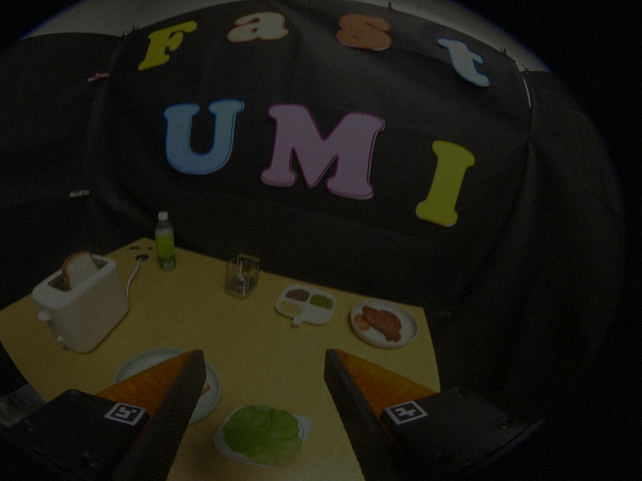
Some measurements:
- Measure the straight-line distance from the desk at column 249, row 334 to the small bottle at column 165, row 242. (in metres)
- Approx. 0.430 metres.
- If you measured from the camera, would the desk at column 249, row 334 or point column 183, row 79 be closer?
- The desk at column 249, row 334.
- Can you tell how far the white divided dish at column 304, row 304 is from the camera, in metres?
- Approx. 0.641 metres.
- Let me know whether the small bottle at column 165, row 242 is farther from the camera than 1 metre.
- No.
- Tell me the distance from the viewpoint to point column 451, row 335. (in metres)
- Approx. 0.823 metres.
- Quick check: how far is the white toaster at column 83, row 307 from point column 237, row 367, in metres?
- Approx. 0.342 metres.
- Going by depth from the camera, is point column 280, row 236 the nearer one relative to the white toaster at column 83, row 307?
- No.
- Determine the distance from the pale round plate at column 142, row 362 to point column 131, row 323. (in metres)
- Approx. 0.153 metres.
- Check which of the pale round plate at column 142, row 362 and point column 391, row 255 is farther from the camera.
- Point column 391, row 255.
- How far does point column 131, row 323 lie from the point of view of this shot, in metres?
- Approx. 0.425 metres.
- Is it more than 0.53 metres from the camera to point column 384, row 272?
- Yes.
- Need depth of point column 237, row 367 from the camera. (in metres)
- Approx. 0.414 metres.
